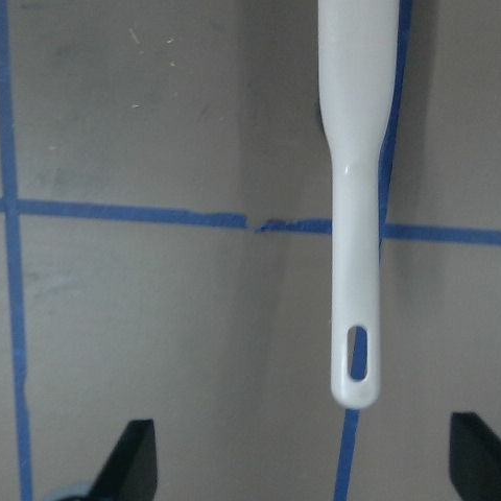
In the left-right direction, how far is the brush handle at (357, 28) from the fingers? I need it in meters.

0.03 to the right

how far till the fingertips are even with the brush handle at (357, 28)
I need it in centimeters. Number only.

9

